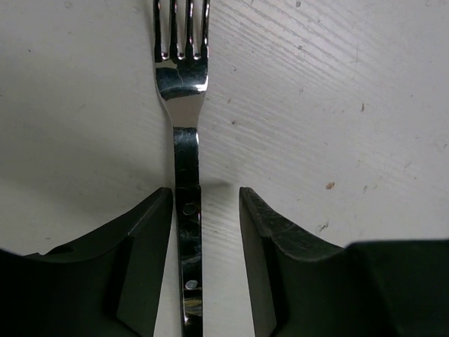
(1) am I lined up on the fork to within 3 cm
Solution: No.
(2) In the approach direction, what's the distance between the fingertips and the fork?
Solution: Roughly 3.1 cm.
